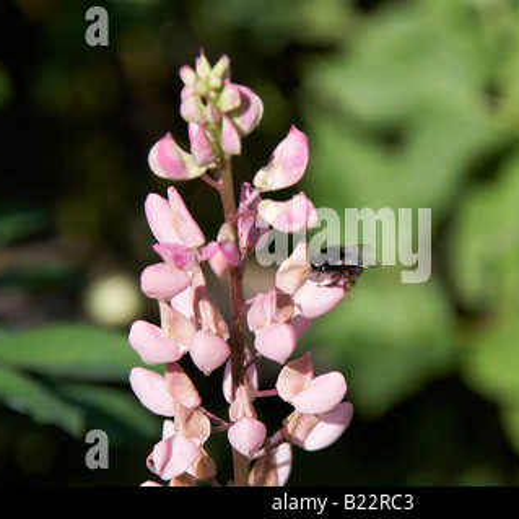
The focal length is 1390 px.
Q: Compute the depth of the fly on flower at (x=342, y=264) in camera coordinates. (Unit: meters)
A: 0.320 m from the camera.
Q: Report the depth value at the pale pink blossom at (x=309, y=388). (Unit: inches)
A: Estimated at 12.0 in.
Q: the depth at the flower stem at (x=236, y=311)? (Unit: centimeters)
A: Close to 30.3 cm.
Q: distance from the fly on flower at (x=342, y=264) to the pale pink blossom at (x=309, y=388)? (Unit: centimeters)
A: Looks like 3.1 cm.
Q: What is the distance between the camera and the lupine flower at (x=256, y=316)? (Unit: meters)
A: 0.299 m from the camera.
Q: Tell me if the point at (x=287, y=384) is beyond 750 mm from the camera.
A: no
